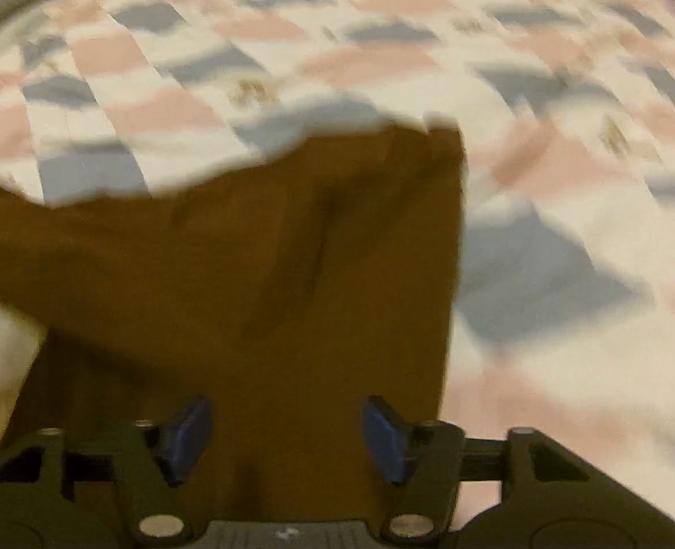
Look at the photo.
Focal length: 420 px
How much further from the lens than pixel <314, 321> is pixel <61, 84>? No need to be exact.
0.26 meters
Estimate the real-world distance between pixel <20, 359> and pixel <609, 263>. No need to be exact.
0.49 meters
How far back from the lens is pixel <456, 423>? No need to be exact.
0.24 meters
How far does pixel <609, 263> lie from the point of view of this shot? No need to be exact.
0.28 meters
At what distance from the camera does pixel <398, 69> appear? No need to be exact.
0.44 meters
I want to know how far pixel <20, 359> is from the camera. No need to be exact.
0.28 meters
